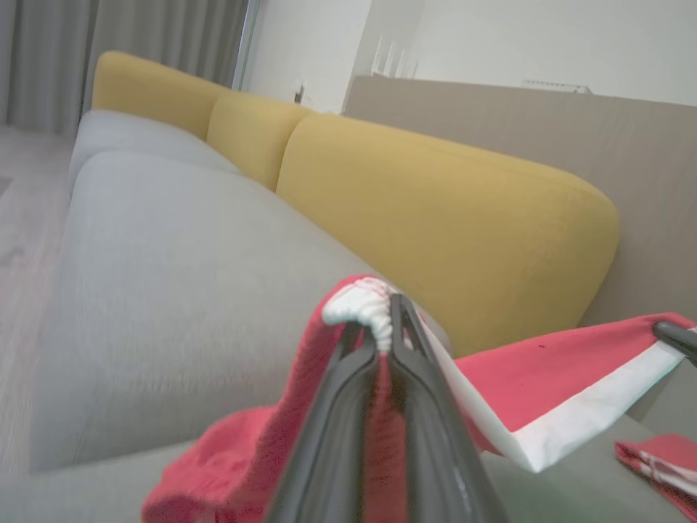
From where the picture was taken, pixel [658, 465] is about 0.31 m away.
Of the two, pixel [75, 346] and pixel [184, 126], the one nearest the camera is pixel [75, 346].
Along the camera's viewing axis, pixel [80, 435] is 0.32 m out.
